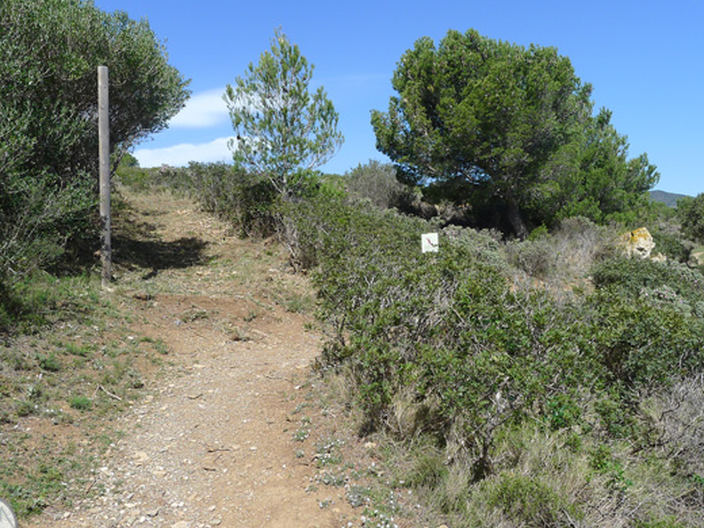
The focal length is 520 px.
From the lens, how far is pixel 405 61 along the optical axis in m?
19.2

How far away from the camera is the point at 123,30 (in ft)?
35.8

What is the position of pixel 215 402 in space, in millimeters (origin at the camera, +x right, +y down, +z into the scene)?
(-1498, 1540, 5847)

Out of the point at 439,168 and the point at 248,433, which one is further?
the point at 439,168

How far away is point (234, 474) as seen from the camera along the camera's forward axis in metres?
4.36

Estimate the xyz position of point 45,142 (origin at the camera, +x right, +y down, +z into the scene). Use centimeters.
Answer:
(-521, -206, 927)

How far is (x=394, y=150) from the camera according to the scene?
62.6 feet

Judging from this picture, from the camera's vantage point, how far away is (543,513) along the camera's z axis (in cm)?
344

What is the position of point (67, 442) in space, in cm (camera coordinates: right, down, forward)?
(-250, 157, 472)

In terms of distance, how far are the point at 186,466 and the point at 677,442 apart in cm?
420

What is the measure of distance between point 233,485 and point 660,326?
420cm

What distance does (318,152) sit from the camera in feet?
44.2

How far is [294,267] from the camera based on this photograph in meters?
11.5

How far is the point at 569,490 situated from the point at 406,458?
126 cm

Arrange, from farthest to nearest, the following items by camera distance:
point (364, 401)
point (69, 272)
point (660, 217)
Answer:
point (660, 217) → point (69, 272) → point (364, 401)

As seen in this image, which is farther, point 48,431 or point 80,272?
point 80,272

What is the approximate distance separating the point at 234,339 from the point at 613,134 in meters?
21.3

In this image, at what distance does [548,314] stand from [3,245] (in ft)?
21.8

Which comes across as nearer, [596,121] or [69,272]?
[69,272]

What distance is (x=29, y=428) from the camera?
4.73 metres

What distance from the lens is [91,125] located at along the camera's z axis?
35.1 ft

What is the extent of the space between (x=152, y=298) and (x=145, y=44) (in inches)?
216

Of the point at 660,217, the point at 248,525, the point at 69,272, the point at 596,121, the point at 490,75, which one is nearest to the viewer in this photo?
the point at 248,525
